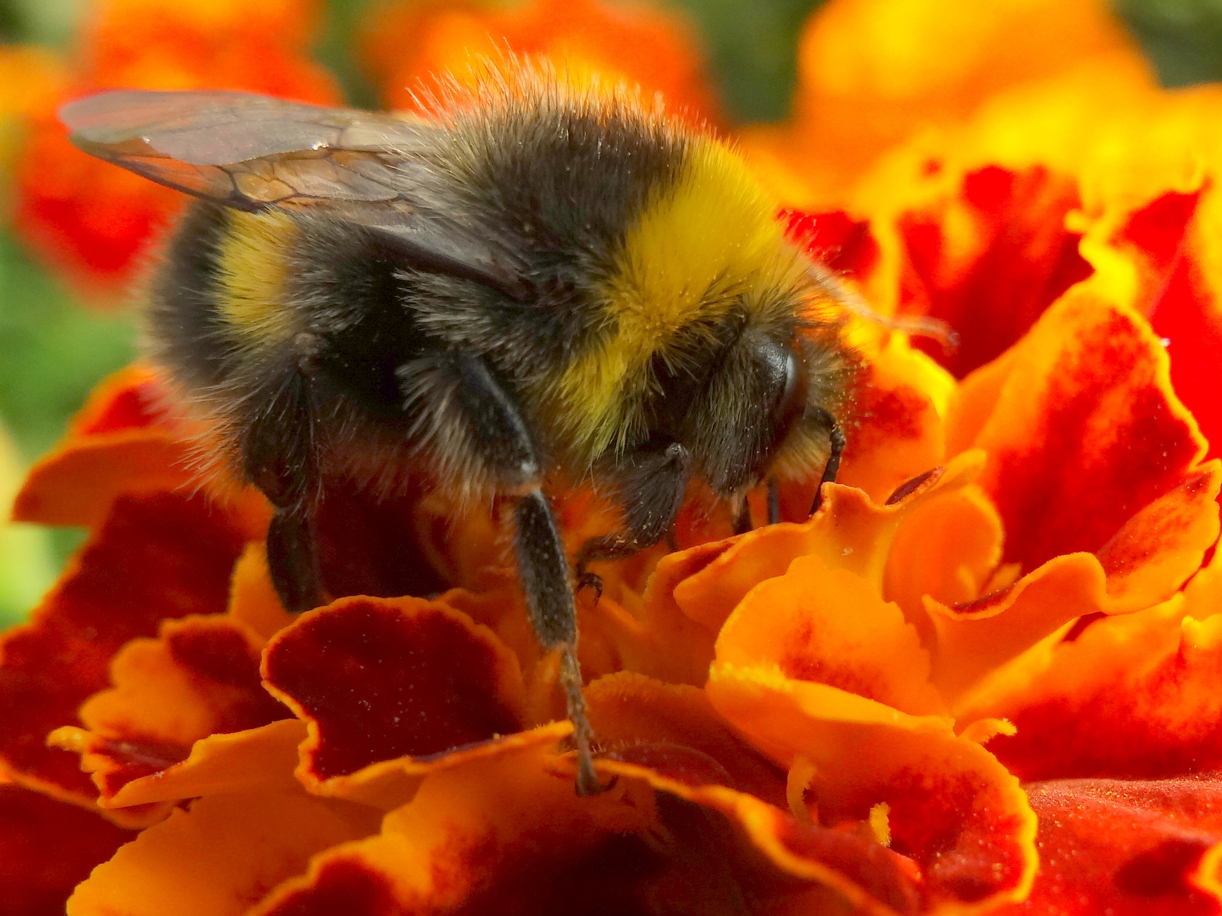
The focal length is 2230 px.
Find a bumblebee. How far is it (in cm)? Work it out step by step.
Position in the image: (483, 315)
Endpoints: (74, 138), (843, 401)
Apparent span = sqrt((843 - 74)^2 + (401 - 138)^2) = 813 px
Actual span: about 1.5 cm
Depth = focal length * actual span / apparent span = 2230 * 1.5 / 813 = 4.1 cm
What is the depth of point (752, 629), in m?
0.036
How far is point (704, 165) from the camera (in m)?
0.042
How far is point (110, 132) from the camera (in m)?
0.043
